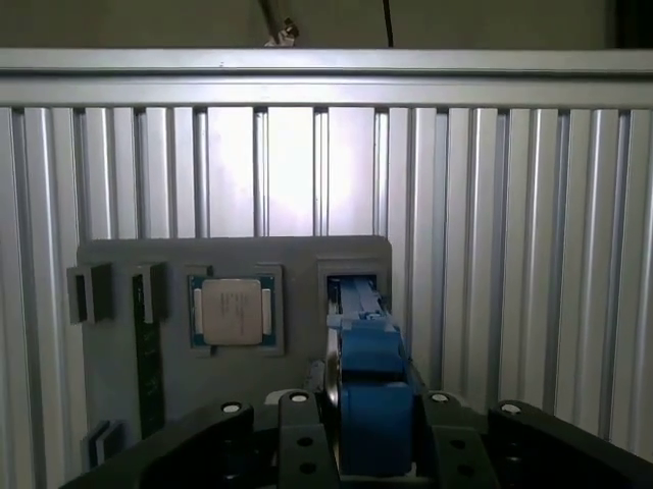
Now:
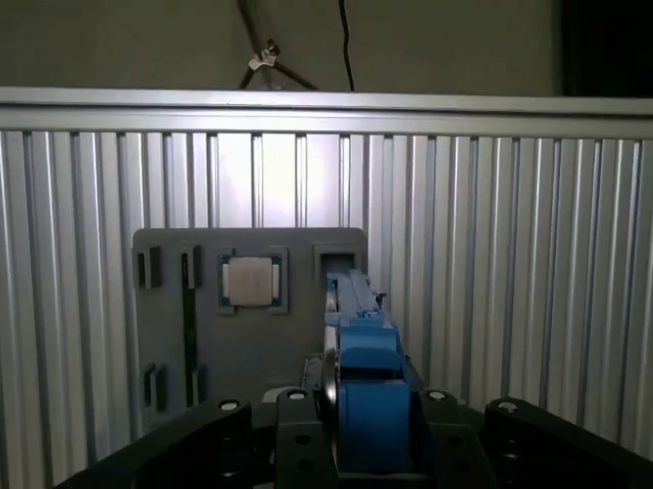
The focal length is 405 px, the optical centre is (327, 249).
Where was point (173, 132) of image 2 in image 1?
[148, 108]
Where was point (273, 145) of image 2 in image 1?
[284, 123]
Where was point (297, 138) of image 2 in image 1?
[316, 113]
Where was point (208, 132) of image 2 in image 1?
[195, 107]
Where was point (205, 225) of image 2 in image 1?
[187, 235]
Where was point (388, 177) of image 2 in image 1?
[441, 167]
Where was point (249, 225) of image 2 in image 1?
[248, 234]
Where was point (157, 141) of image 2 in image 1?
[127, 119]
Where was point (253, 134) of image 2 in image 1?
[256, 109]
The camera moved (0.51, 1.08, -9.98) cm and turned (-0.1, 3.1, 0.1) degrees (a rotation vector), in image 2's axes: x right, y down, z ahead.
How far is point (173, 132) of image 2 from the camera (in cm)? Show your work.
In image 1: (148, 108)
Lens distortion: small
With the camera's turn undone = (148, 108) rotated by (0.1, -3.1, -0.1) degrees = (121, 104)
Shift in x = 121 − 173 = -52 px
Pixels from centre = 121 − 327 = -206 px
Depth = (focal length × move right − pixels from centre × move ahead) ÷ shift = (405 × 0.51 − (-206) × (-9.98)) ÷ (-52) = (206.55 − 2055.88) ÷ (-52) = -1849.33 ÷ (-52) = 35.6 cm
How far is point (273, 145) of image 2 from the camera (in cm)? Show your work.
In image 1: (284, 123)
Lens distortion: small
With the camera's turn undone = (284, 123) rotated by (0.1, -3.1, -0.1) degrees = (261, 121)
Shift in y = 121 − 145 = -24 px
Pixels from centre = 121 − 249 = -128 px
Depth = (focal length × move down − pixels from centre × move ahead) ÷ shift = (405 × 1.08 − (-128) × (-9.98)) ÷ (-24) = (437.4 − 1277.44) ÷ (-24) = -840.04 ÷ (-24) = 35.0 cm
